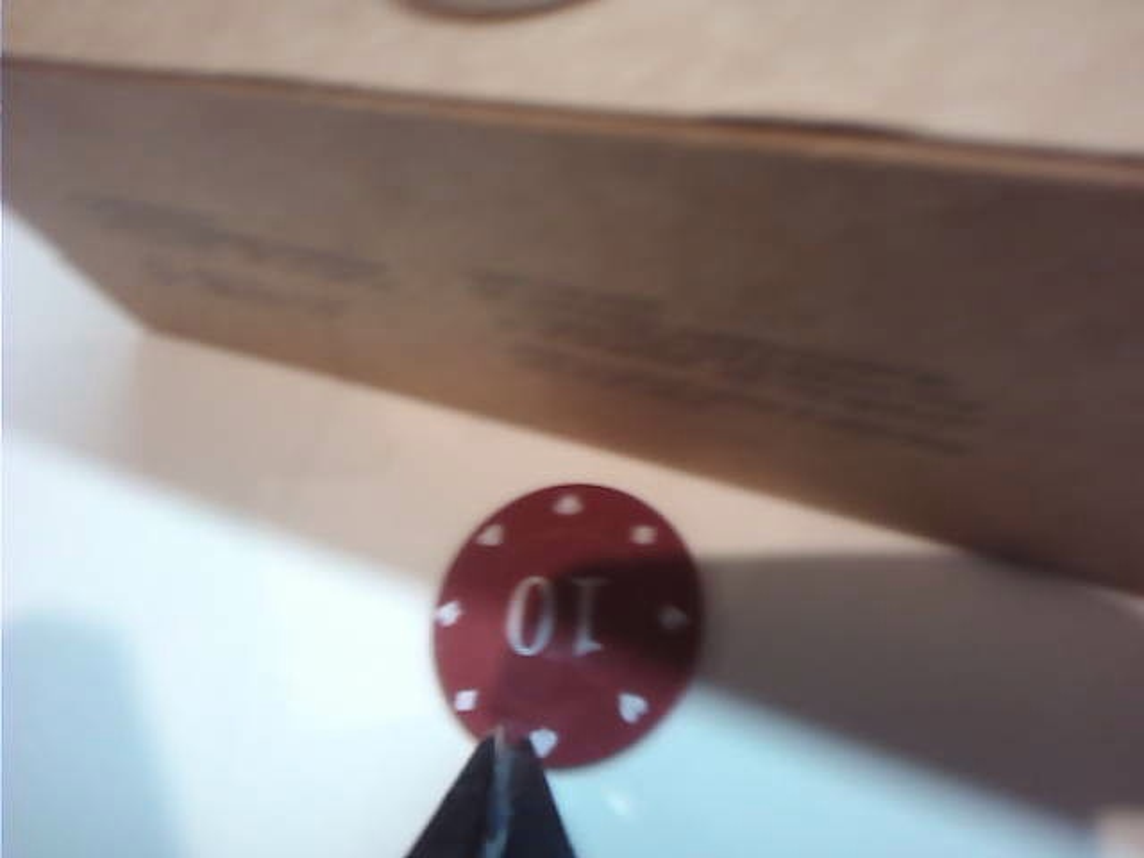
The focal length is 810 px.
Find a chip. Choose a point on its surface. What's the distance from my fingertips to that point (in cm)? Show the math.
Where the fingertips would meet: pixel (506, 743), depth ≈ 9.6 cm
Chip: pixel (567, 622), depth ≈ 11.2 cm
Ahead = object depth - fingertip depth = 11.2 - 9.6 = 1.6 cm
Right of the fingertips ≈ 0.7 cm
Down from the fingertips ≈ -1.0 cm
Total distance = sqrt(ahead^2 + right^2 + down^2) = sqrt(1.6^2 + 0.7^2 + (-1.0)^2) = 2.0 cm
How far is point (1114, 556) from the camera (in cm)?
8.8
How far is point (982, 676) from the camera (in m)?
0.096
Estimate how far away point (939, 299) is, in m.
0.062
